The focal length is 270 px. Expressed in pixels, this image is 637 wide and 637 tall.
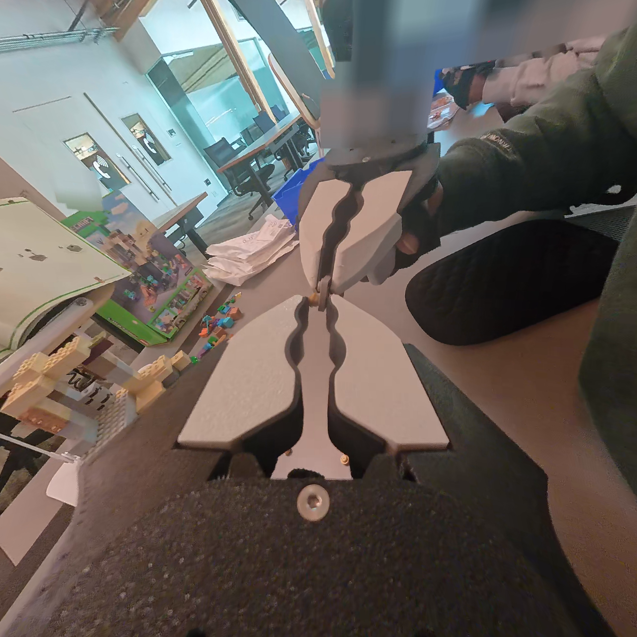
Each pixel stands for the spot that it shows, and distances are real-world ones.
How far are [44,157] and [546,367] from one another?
18.545 ft

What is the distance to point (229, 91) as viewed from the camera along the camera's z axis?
16.016 ft

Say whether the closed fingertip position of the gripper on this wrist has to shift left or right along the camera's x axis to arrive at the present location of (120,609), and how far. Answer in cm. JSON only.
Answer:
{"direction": "left", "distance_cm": 2.6}

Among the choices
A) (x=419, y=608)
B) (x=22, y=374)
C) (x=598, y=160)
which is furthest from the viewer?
(x=598, y=160)

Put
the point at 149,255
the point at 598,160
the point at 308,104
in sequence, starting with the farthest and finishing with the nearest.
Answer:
the point at 308,104 > the point at 149,255 > the point at 598,160

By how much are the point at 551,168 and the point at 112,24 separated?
23.148ft

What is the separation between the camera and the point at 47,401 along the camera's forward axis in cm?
23.9

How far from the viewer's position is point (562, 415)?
0.187 metres

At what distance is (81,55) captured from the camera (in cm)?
405.7

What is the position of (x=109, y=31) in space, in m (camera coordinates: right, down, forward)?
(-3.288, -4.526, 4.208)

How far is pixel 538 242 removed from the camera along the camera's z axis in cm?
27.6

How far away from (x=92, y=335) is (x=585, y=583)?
392.1 centimetres

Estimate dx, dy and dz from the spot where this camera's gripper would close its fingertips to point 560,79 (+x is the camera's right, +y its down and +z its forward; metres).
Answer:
(0.545, -0.528, 0.457)

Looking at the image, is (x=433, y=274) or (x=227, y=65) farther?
(x=227, y=65)

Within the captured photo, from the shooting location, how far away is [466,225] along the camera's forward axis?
275 mm

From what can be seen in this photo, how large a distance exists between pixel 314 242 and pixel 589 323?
9.46 inches

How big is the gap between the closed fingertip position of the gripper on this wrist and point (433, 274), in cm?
22.4

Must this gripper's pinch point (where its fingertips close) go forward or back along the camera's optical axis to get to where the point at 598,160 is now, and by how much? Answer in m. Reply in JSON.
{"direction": "forward", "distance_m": 0.106}

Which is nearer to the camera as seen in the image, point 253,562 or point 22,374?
point 253,562

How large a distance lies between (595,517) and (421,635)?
0.633ft

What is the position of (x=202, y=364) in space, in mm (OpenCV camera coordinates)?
(-37, 14, 84)

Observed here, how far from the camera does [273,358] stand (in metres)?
0.087

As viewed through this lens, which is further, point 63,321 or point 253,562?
point 63,321

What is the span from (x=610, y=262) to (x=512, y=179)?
0.109 meters

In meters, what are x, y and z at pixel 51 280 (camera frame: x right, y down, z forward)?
(-0.347, -0.049, 0.347)

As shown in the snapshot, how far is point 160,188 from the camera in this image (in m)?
4.947

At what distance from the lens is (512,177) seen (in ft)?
0.829
